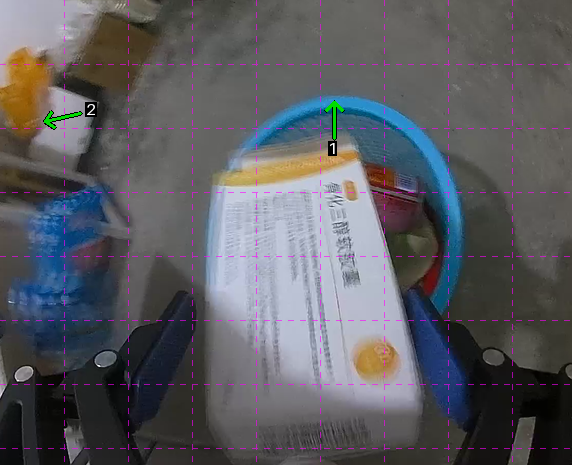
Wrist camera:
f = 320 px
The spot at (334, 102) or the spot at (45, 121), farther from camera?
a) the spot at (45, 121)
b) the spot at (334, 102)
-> a
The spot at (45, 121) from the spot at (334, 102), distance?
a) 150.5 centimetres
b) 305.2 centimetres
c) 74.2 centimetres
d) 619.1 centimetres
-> a
